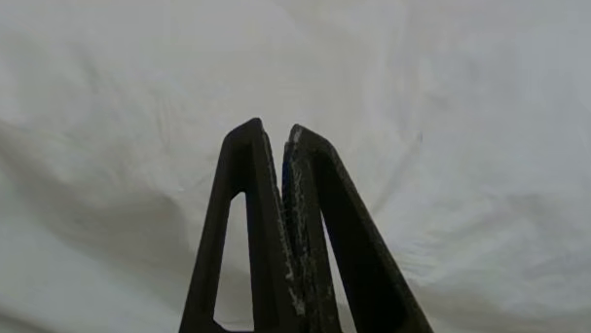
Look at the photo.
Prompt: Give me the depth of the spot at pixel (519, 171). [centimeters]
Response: Roughly 37.0 cm.

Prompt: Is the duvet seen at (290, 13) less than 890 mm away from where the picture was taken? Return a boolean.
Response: True

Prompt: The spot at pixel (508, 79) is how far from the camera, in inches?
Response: Roughly 14.9 in.

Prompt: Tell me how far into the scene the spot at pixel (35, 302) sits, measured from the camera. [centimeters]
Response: Roughly 38.3 cm.

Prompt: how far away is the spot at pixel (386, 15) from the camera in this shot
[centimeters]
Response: Roughly 41.0 cm.

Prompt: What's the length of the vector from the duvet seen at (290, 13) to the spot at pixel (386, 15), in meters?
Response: Roughly 0.066 m.

